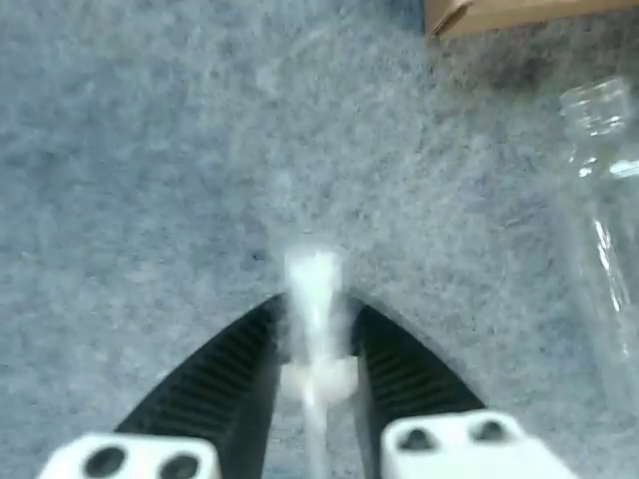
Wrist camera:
Prompt: From the camera's point of view, which is nearer: the point at x=447, y=430 or the point at x=325, y=90?
[A] the point at x=325, y=90
[B] the point at x=447, y=430
Response: [B]

Prompt: The point at x=252, y=101 is how far from the point at x=211, y=418?
[A] 0.446 meters
[B] 0.225 meters
[C] 0.113 meters
[D] 0.886 meters
Response: [C]

Prompt: Find the distance between the point at x=295, y=431 and the point at x=325, y=90.
[A] 0.674 meters
[B] 0.140 meters
[C] 0.307 meters
[D] 1.477 meters
Response: [B]

Prompt: Between the point at x=295, y=431 and the point at x=545, y=63, which is further from where the shot was taken?
[A] the point at x=545, y=63
[B] the point at x=295, y=431
Response: [B]

Prompt: Which is at a greater distance from the camera, the point at x=289, y=259 or the point at x=211, y=418?
[A] the point at x=289, y=259
[B] the point at x=211, y=418
Response: [A]

Prompt: How much distance lies between the point at x=545, y=63 and the point at x=447, y=430, point to point?
[A] 0.389 meters
[B] 0.132 meters
[C] 0.227 meters
[D] 0.077 meters
Response: [B]

Prompt: Could you estimate how far the point at x=252, y=101 is from the camera?
[A] 0.102 meters
[B] 0.163 meters
Response: [B]

